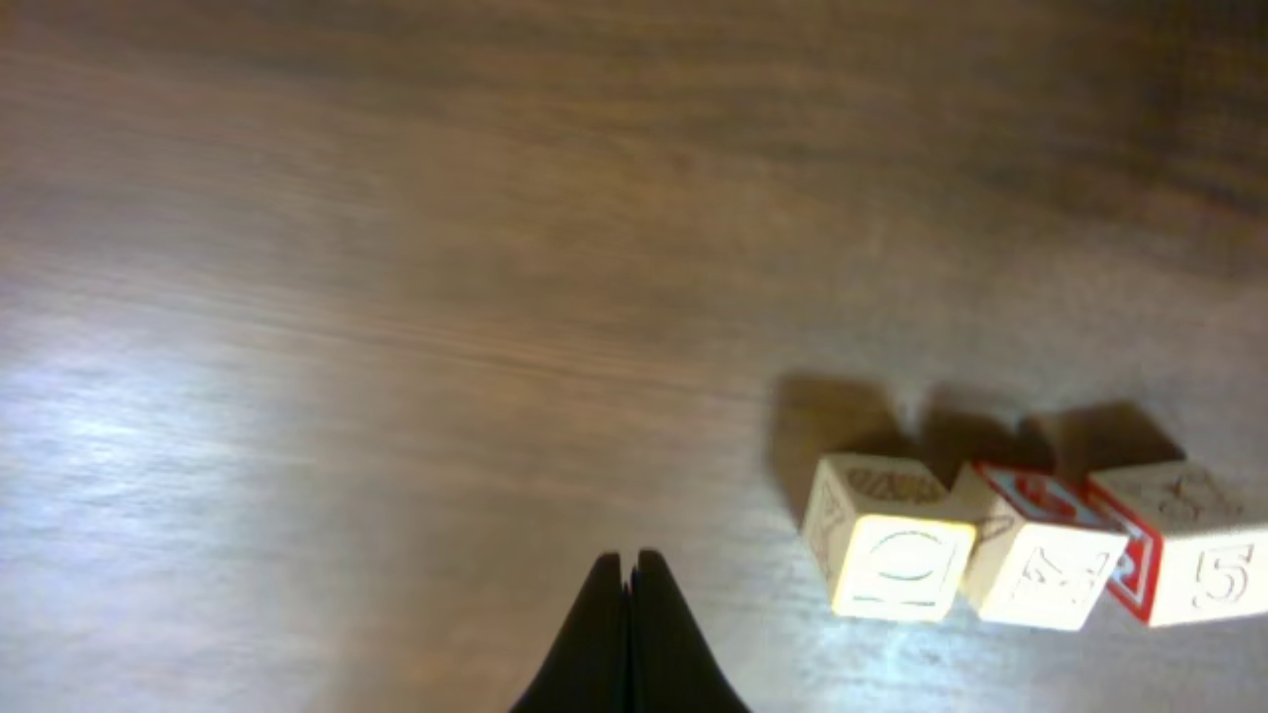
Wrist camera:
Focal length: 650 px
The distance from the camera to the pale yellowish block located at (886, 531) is 0.154m.
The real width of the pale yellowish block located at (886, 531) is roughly 0.043m.
